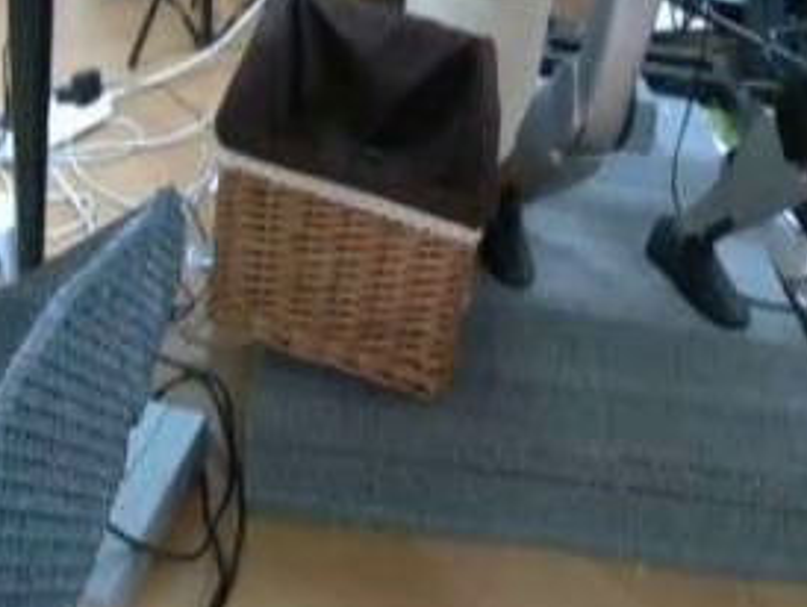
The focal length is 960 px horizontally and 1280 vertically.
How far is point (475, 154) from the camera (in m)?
1.212
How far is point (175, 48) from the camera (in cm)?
214.1
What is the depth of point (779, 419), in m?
1.249
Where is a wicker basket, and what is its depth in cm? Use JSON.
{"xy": [334, 275], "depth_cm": 110.0}
